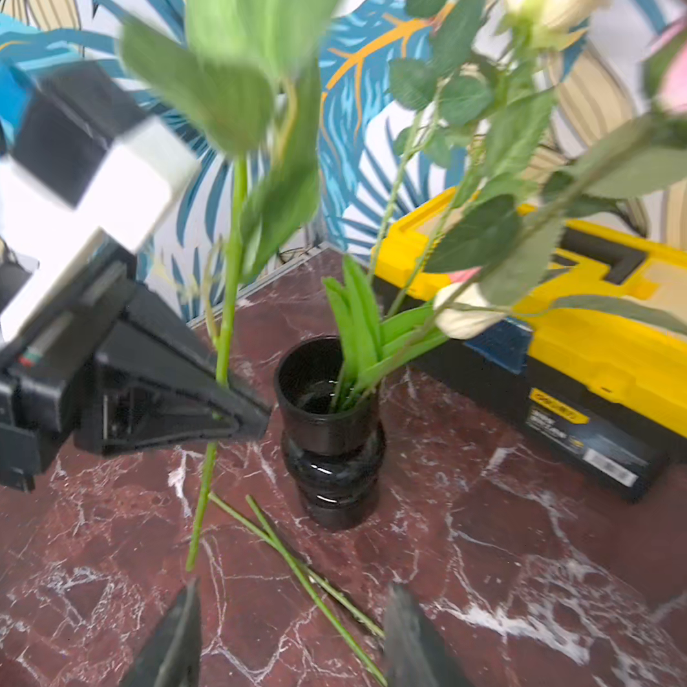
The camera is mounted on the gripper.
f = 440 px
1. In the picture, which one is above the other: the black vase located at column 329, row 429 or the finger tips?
In the picture, the black vase located at column 329, row 429 is above the finger tips.
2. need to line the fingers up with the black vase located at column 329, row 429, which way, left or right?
Easy: right.
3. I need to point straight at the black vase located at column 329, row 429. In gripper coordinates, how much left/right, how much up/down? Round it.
You'd move 0.03 m to the right and 0.12 m down.
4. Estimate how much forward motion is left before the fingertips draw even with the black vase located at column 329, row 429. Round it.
0.23 m more.
